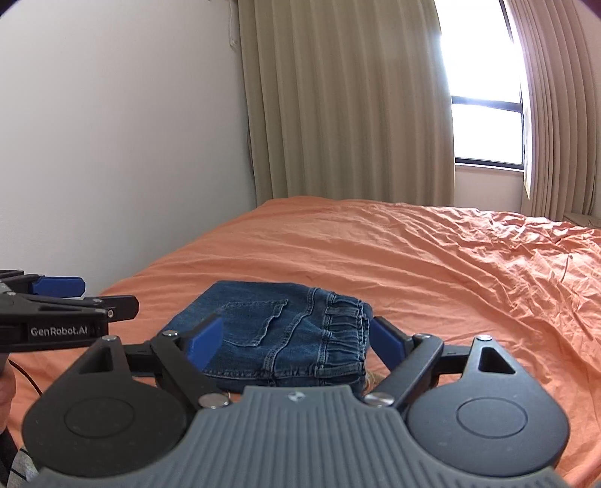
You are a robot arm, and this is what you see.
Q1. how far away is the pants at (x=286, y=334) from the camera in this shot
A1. 0.377 m.

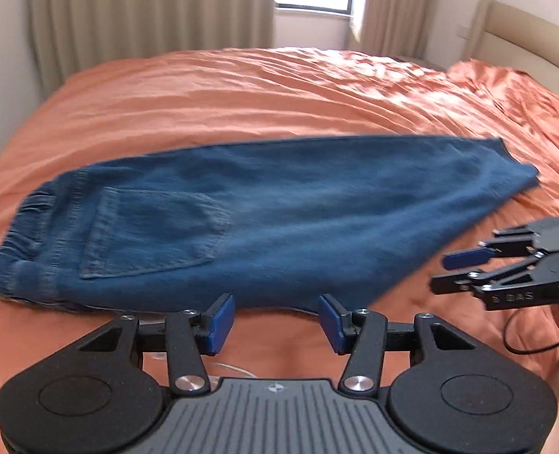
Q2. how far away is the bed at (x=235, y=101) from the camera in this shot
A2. 0.540 m.

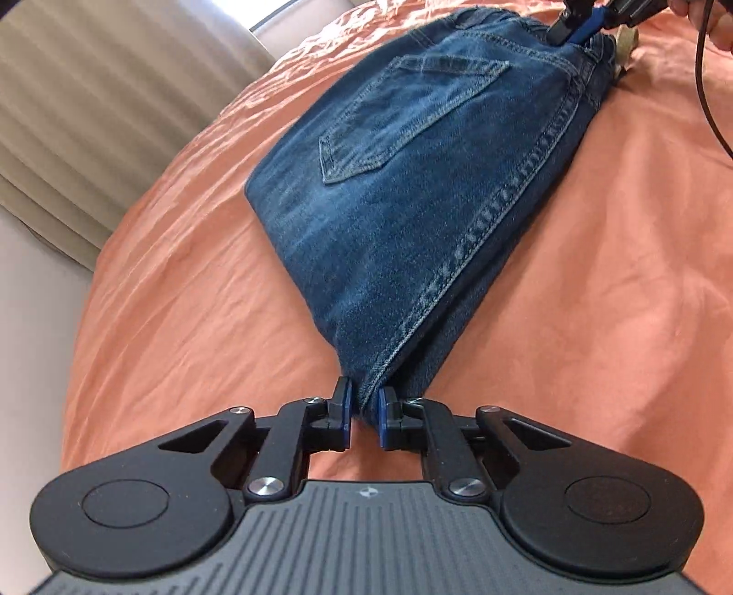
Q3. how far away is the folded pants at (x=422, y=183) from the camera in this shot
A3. 0.189 m.

